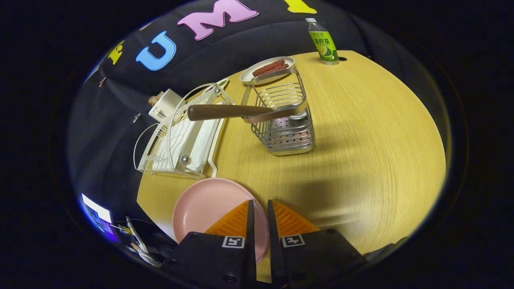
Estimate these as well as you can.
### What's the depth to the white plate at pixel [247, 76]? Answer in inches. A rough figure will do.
16

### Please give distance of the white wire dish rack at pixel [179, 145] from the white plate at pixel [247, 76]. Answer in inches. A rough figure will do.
14

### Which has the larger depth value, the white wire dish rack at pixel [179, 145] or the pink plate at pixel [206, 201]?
white wire dish rack

